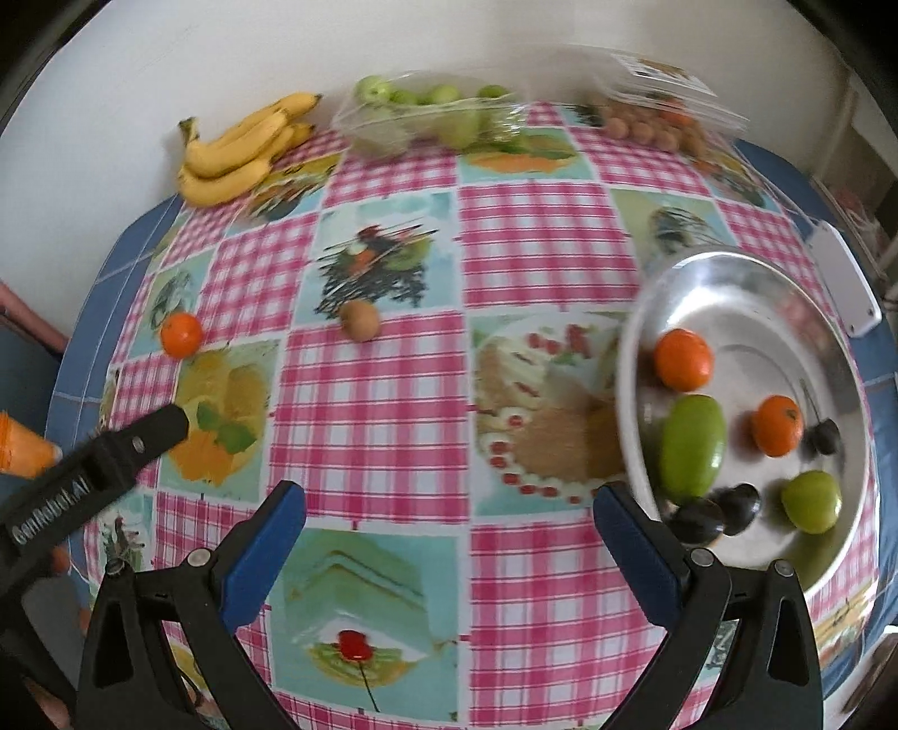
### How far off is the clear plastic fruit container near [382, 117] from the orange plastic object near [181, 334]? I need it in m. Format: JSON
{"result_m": 0.24}

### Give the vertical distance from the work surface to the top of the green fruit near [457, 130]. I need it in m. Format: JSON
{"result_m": 0.04}

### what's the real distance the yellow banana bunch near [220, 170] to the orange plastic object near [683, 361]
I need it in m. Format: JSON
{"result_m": 0.48}

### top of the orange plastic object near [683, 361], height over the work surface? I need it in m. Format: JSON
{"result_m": 0.03}

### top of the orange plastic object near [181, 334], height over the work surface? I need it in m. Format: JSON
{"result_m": 0.03}

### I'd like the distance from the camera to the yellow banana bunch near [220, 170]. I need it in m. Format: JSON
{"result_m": 0.28}

